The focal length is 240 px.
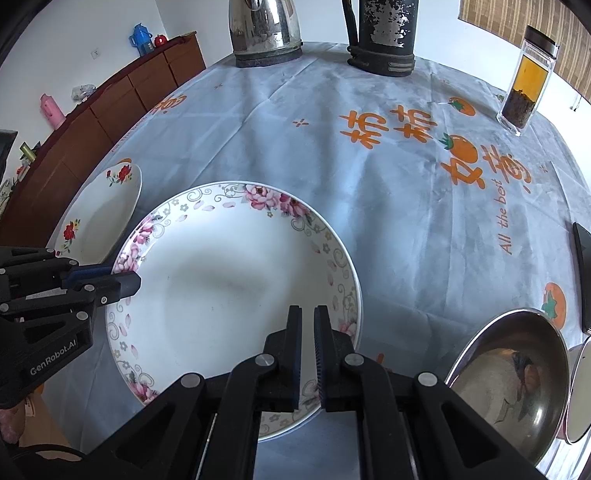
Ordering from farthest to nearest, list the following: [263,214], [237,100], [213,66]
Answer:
[213,66] → [237,100] → [263,214]

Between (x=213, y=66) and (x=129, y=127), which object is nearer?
(x=213, y=66)

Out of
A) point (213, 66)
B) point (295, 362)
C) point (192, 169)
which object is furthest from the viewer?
point (213, 66)

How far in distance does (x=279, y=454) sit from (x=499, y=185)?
347 mm

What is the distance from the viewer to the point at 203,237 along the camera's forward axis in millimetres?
175

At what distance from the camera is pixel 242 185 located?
0.17m

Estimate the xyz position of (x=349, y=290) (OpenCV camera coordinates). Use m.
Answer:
(0.031, 0.029, 0.132)

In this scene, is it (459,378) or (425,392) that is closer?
(425,392)

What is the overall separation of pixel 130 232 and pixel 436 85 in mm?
555

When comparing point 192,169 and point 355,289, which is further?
point 192,169

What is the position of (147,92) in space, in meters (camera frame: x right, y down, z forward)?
(-1.241, -1.246, 1.427)

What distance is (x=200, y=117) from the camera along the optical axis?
324 mm

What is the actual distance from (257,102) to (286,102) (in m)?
0.05

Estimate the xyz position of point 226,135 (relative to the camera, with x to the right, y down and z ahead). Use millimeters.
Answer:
(-92, -138, 285)

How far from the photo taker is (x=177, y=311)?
0.522ft

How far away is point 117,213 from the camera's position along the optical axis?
24.0 centimetres

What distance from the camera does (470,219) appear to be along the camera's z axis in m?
0.19

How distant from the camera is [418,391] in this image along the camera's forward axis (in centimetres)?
5.6

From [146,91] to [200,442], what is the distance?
2.24 m

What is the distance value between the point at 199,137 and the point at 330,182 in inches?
8.00

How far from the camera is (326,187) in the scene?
0.717ft

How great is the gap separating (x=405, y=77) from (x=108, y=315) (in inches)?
21.78

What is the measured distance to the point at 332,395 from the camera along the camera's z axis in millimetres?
63
